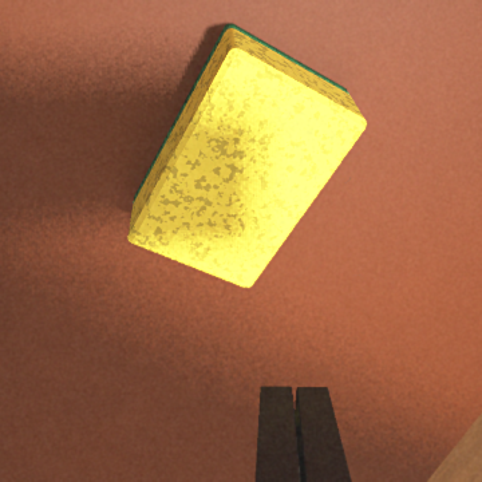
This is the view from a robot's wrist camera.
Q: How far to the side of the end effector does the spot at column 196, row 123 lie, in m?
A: Left: 0.027 m.
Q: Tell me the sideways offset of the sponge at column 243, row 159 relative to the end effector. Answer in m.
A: Left: 0.011 m.
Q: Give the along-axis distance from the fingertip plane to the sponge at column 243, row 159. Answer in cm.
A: Approximately 11.0 cm.
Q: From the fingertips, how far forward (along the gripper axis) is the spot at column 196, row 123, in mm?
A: Approximately 107 mm.
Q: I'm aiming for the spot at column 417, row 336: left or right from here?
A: Right.
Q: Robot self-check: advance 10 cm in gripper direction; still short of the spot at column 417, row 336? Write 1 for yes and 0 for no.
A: 1
